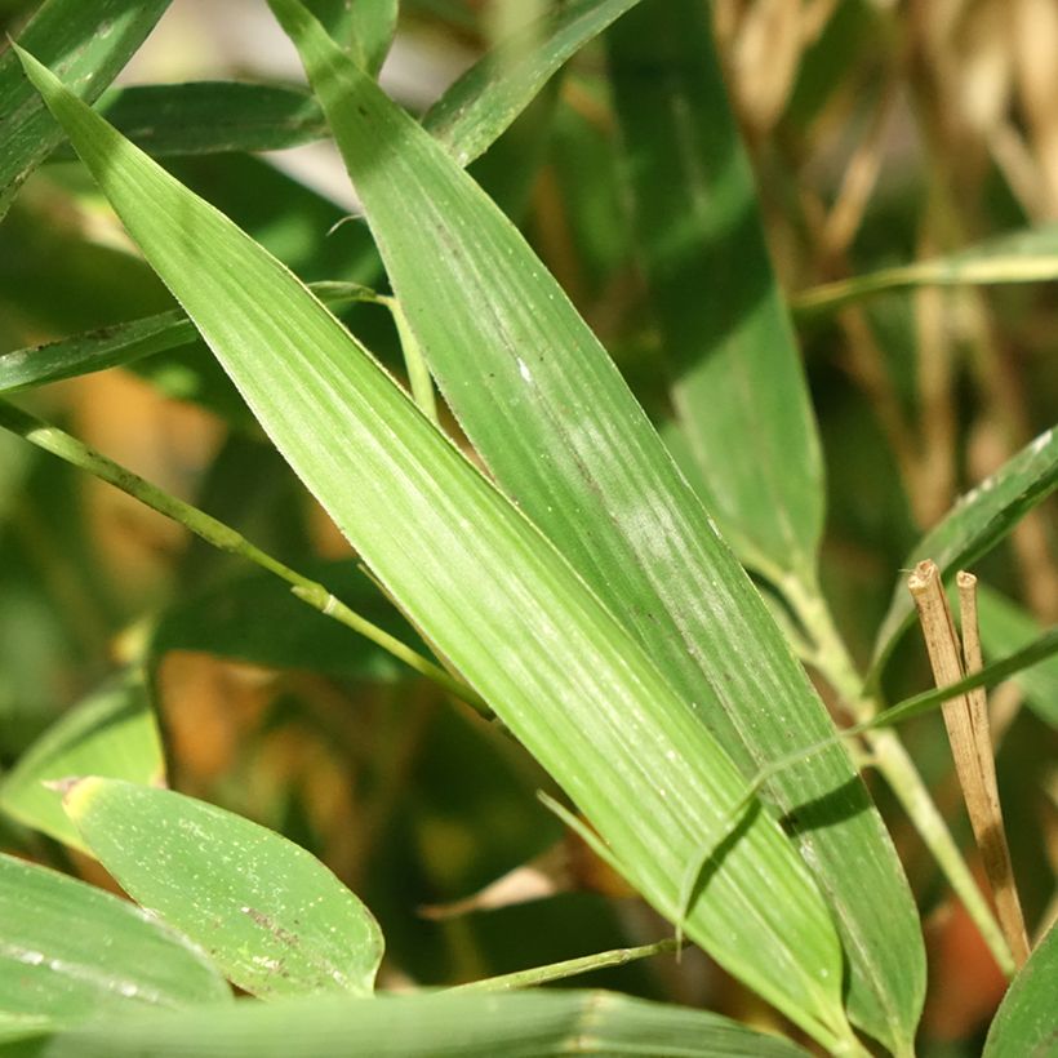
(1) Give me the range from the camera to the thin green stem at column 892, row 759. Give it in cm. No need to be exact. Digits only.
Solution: 24
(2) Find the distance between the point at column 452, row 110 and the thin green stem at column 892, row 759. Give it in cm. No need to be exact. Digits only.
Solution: 9
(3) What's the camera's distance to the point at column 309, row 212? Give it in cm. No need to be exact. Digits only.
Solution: 28
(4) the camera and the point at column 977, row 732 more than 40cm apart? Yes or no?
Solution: No.
